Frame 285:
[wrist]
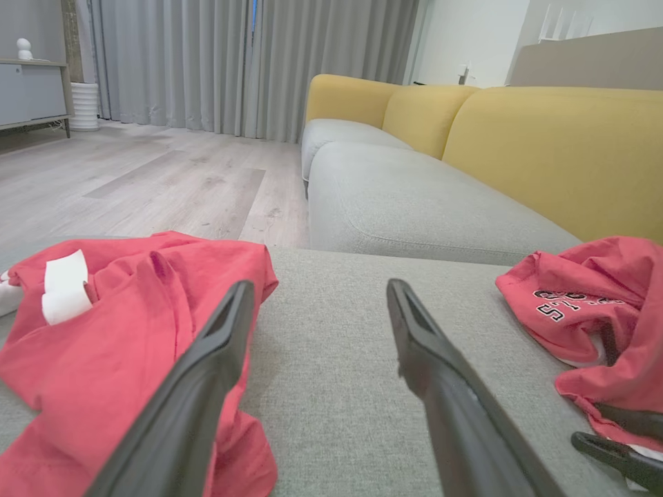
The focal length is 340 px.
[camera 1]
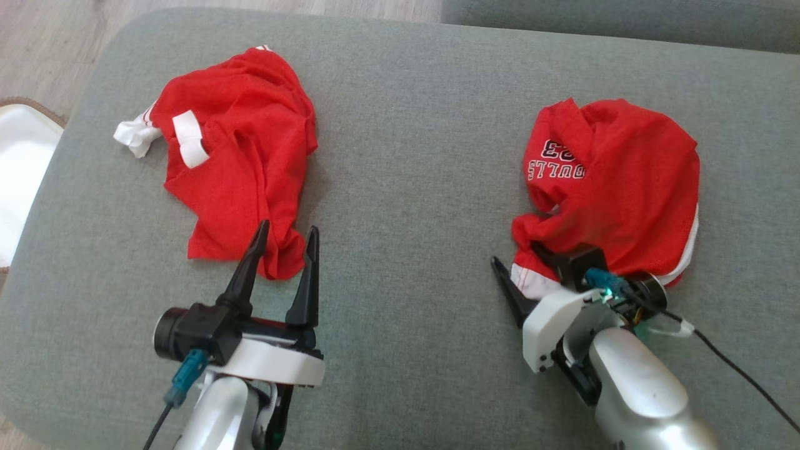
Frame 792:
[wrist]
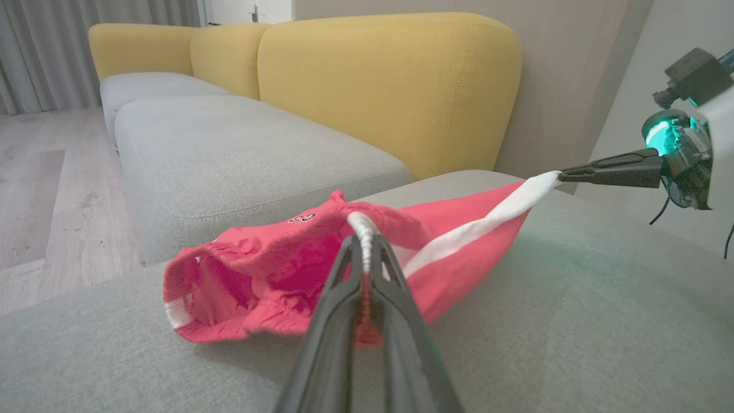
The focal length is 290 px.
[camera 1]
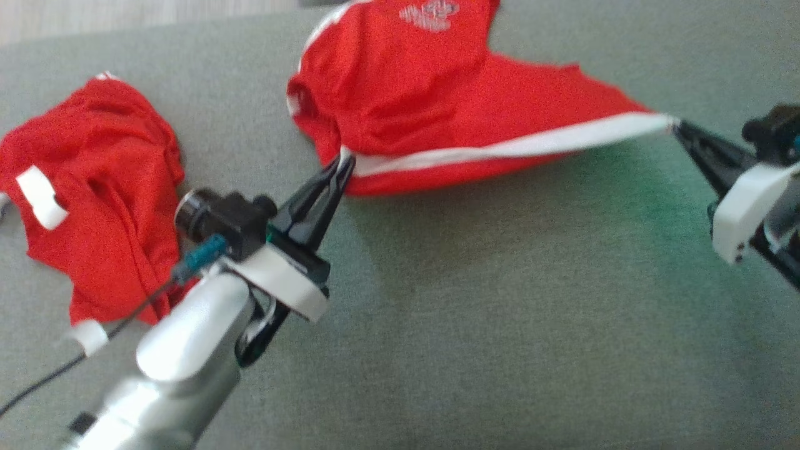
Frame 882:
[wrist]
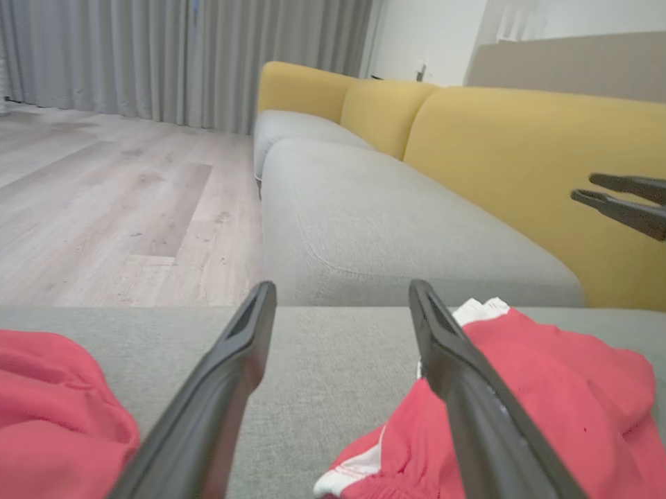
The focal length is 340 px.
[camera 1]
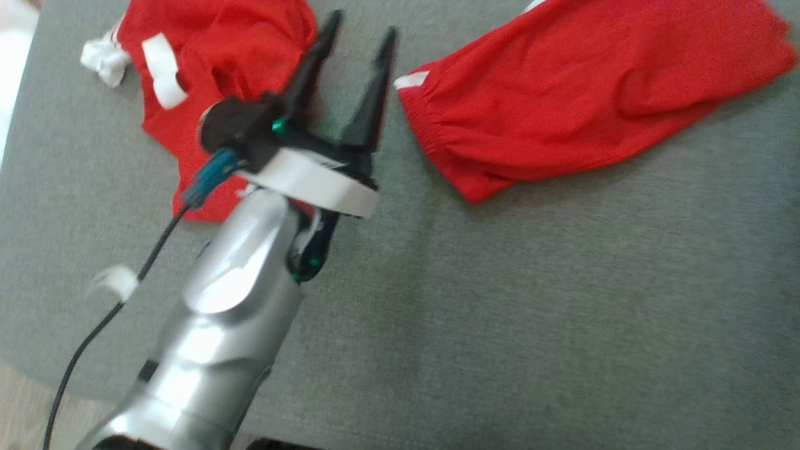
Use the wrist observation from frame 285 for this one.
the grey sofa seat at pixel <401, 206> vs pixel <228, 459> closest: pixel <228, 459>
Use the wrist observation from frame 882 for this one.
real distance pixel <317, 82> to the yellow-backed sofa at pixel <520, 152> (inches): 75.3
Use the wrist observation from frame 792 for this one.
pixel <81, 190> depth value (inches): 45.0
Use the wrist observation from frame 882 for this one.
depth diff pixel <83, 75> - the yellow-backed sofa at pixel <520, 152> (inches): 75.8
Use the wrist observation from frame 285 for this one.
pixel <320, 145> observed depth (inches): 65.5
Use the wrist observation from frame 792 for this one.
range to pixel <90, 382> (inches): 6.4
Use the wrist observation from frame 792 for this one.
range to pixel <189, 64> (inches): 85.0
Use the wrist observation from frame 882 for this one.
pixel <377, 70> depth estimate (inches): 110.4
